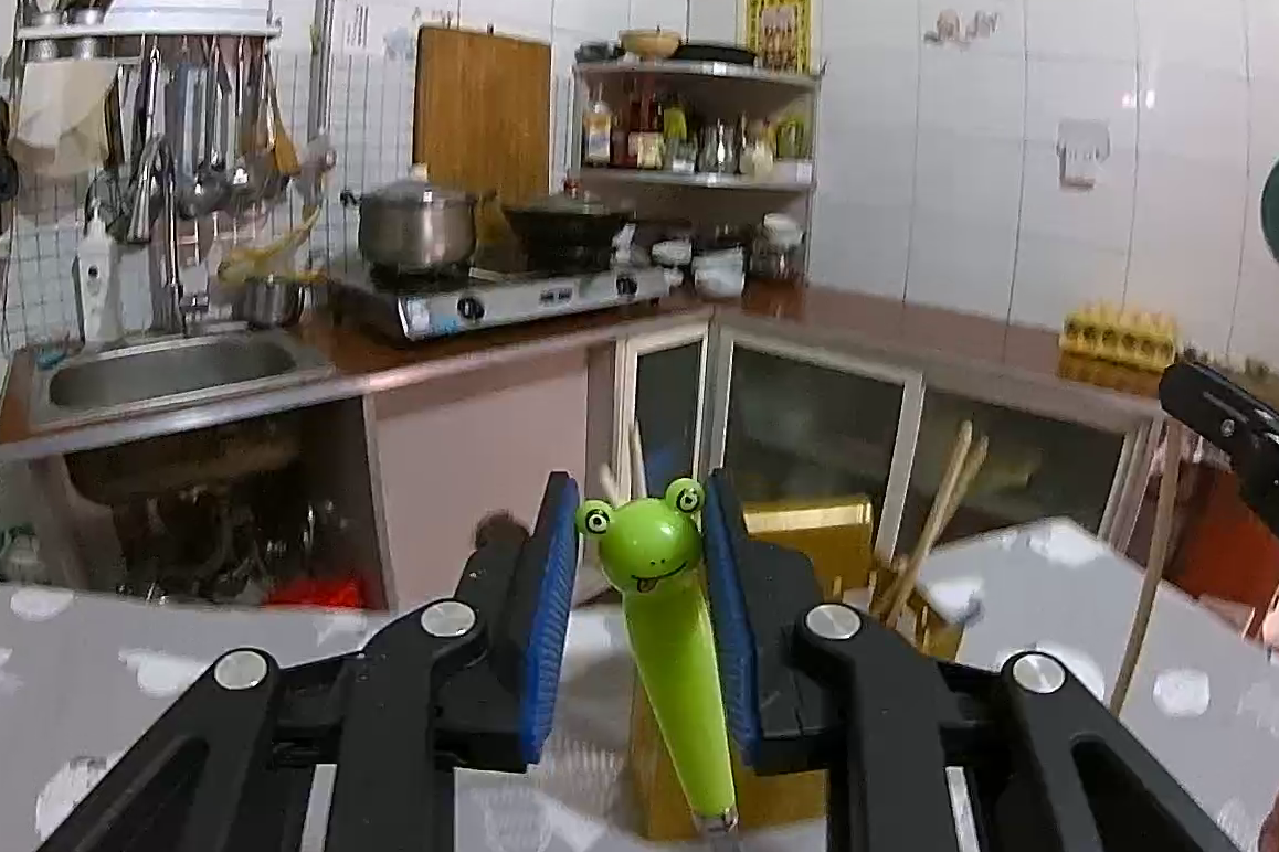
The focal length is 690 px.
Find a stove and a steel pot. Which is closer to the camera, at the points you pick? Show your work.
Stove: pixel (407, 307), depth ≈ 112.4 cm
Steel pot: pixel (419, 222), depth ≈ 124.6 cm
Compare the depths: 112.4 < 124.6
Answer: stove
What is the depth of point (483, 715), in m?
0.07
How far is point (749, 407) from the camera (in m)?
1.66
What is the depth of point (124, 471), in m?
0.80
